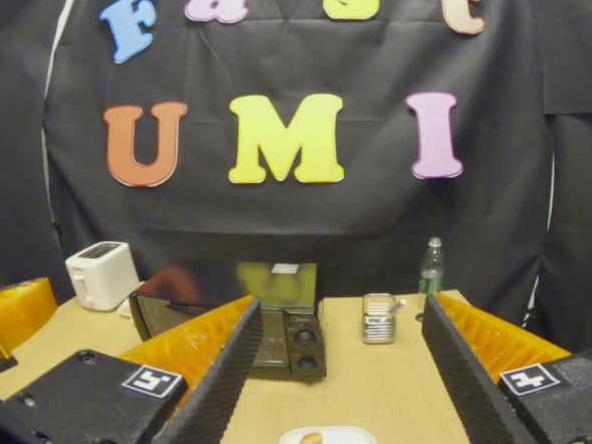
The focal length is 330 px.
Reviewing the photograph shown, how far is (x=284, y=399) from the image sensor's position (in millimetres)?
515

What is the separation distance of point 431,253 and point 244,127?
0.700 m

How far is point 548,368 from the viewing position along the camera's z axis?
0.213 ft

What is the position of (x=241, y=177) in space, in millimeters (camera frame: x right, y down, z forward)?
(-174, -155, 994)

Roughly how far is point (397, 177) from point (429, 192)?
120 mm

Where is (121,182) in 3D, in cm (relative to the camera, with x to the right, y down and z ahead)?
(-58.3, -12.4, 94.2)

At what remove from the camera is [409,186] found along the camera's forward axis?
938 millimetres

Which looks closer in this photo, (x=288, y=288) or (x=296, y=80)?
(x=288, y=288)

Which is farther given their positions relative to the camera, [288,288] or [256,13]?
[256,13]

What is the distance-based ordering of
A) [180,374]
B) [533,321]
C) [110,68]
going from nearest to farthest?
1. [180,374]
2. [110,68]
3. [533,321]

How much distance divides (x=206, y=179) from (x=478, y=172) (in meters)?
0.886

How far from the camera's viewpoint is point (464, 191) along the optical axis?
0.934m

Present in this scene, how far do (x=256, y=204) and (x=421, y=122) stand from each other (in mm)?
599

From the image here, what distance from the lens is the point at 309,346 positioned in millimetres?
509

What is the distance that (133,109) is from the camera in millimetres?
893

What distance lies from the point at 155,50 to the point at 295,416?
1190mm

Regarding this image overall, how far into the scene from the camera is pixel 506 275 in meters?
0.974

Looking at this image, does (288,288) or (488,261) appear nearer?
(288,288)

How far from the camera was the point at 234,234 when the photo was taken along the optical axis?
1000 mm

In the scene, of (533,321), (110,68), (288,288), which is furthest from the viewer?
(533,321)

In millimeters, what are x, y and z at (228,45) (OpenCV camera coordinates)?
(-247, -646, 896)

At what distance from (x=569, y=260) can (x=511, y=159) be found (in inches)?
18.59

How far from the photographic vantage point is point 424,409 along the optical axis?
43.8 cm
